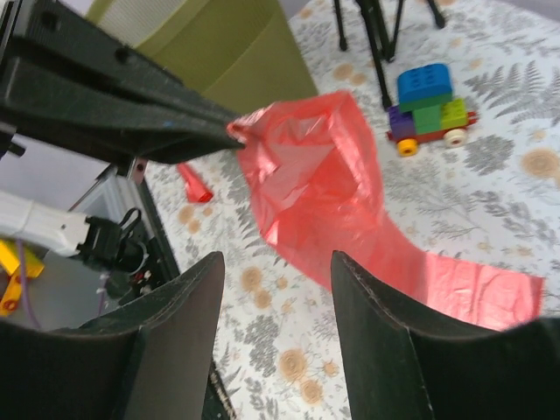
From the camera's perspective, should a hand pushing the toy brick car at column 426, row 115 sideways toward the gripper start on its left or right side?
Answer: Right.
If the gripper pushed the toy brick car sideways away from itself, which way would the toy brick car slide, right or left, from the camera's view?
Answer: Right.
